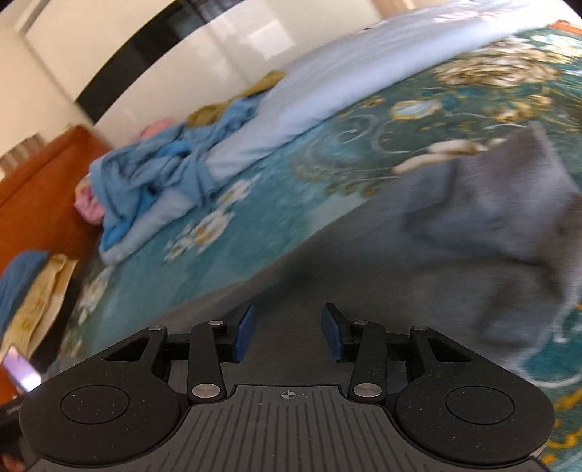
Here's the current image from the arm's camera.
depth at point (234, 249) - 0.334 m
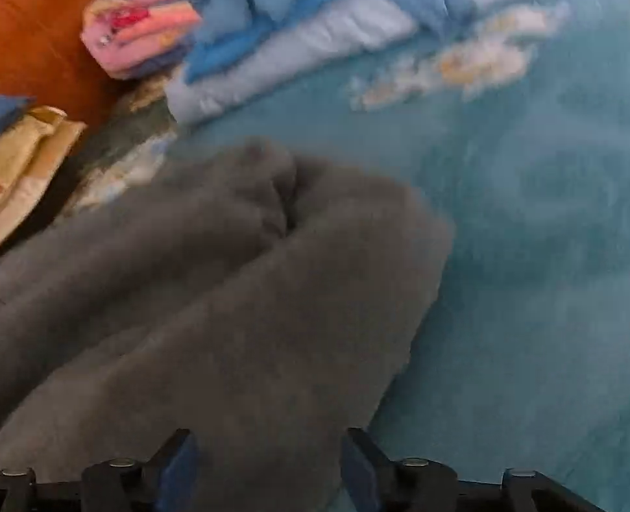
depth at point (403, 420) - 0.184 m
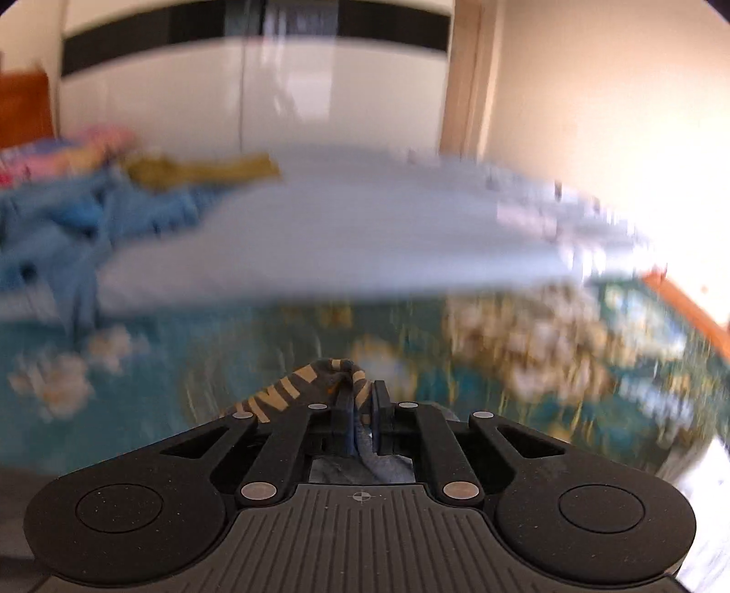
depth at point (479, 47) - 2.438 m
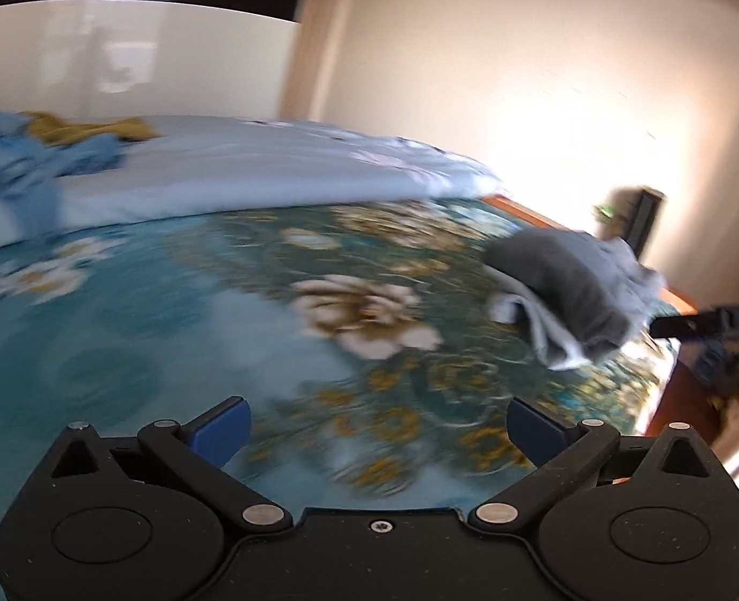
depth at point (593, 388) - 0.374 m
